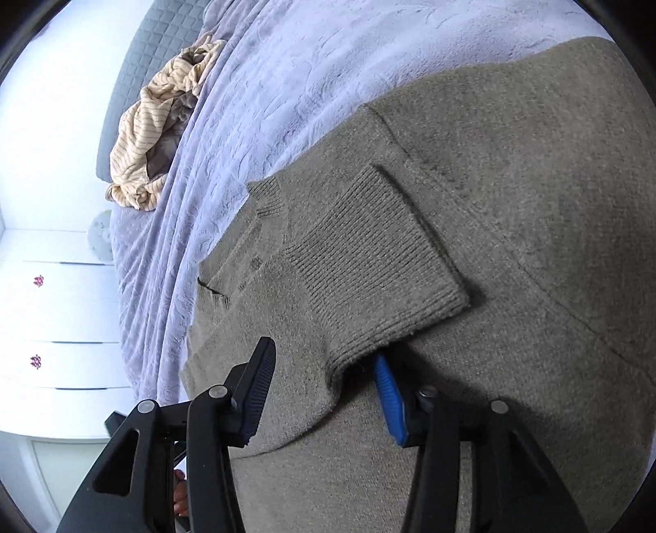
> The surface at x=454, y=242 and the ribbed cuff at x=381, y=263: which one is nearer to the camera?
surface at x=454, y=242
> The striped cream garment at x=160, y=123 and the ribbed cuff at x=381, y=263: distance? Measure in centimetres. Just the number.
76.9
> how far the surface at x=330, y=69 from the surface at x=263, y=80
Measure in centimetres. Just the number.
14.8
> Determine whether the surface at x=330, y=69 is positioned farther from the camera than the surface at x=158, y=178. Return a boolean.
False
